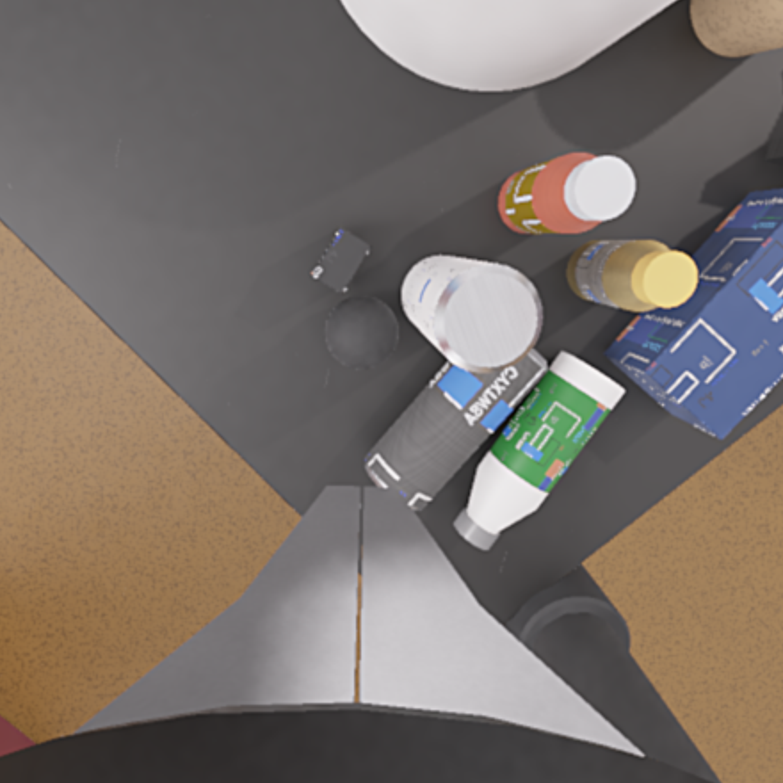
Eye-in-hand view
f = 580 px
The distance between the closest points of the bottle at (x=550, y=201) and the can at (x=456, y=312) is 4 cm.
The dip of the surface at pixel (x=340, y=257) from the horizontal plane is 0 deg.
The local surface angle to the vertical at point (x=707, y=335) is 90 deg.
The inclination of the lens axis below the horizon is 74 deg.
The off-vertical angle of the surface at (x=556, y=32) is 0 deg.
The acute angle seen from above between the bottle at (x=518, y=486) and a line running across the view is 56 deg.
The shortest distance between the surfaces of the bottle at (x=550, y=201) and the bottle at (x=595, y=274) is 3 cm.
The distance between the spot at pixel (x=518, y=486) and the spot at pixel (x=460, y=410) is 7 cm.
